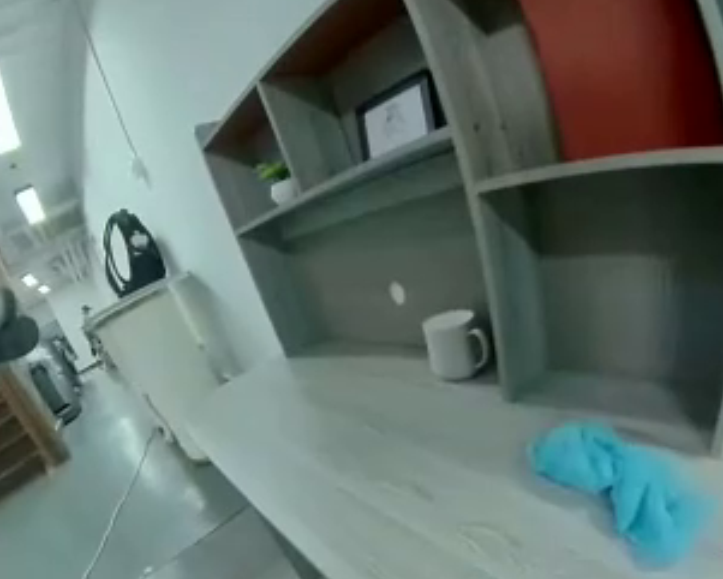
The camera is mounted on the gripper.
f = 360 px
(1) I'd like the distance from the camera to the point at <625, 219>. In centimeters, please. Number only.
Solution: 40.8
(2) The point at <471, 455> is further than the point at <411, 515> by how much (centimeters)? Number only.
Solution: 6.8
(3) What distance is the point at <315, 544> from the camera at (centimeters)? Number only.
Solution: 30.1
(4) How far from the camera would you say the point at <97, 500> is (centimeters)? Number only.
Solution: 129.4
